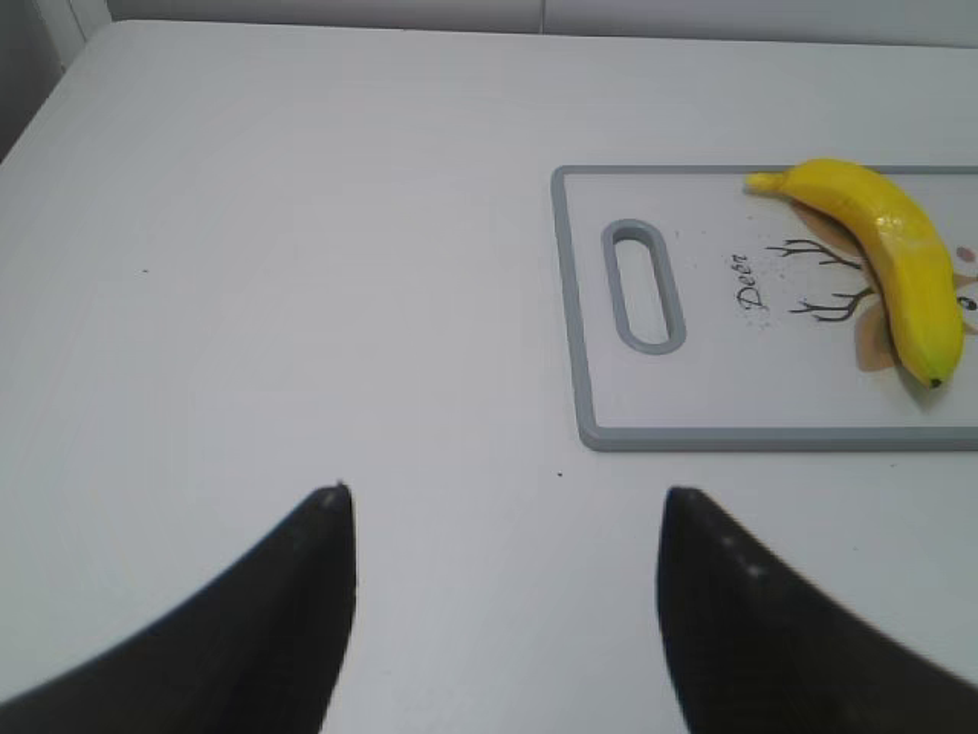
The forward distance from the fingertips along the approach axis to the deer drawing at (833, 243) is 37.5 centimetres.
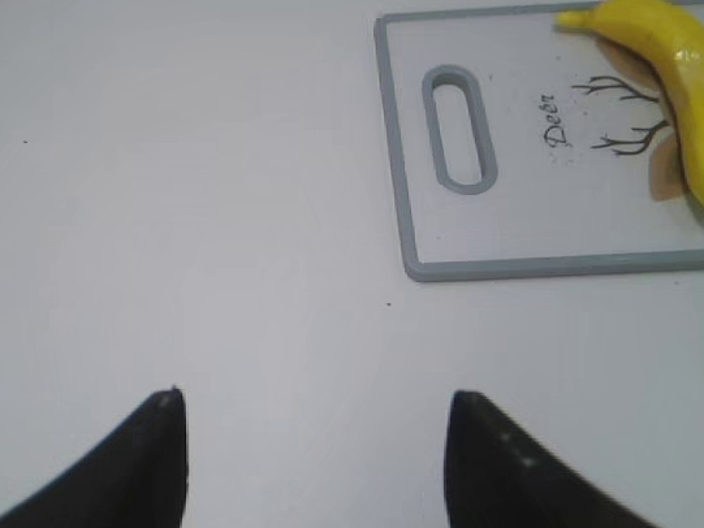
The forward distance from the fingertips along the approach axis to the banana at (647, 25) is 36.6 centimetres.
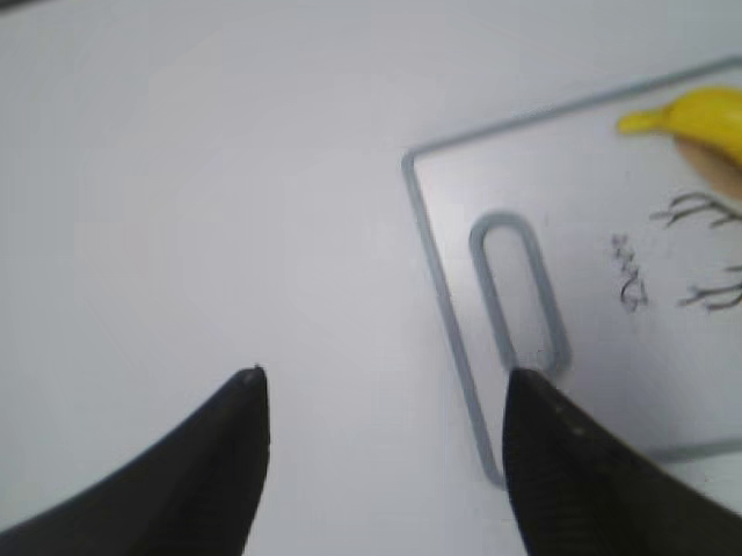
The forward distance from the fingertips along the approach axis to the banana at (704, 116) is 22.5 centimetres.
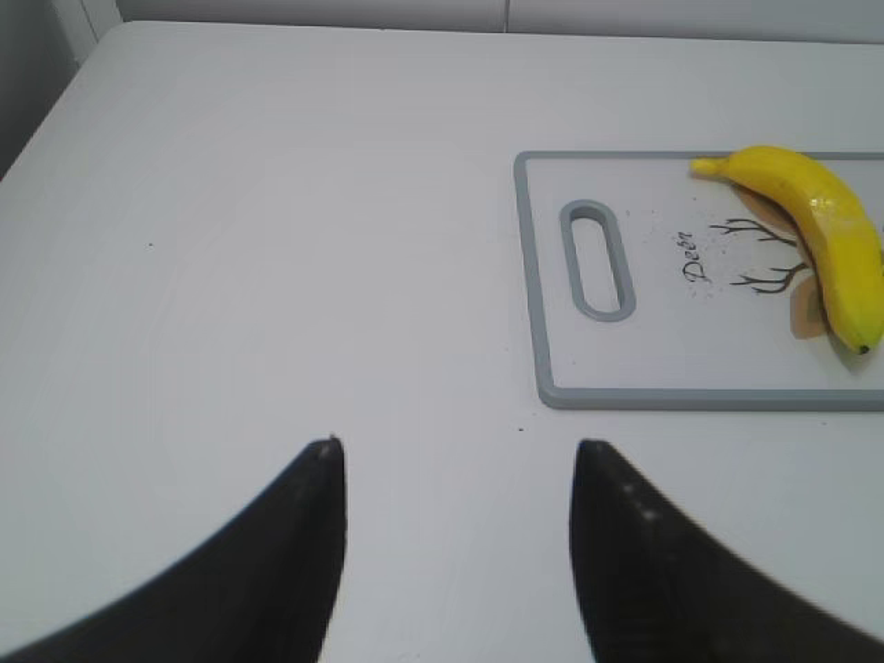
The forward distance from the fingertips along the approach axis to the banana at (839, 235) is 31.9 centimetres.
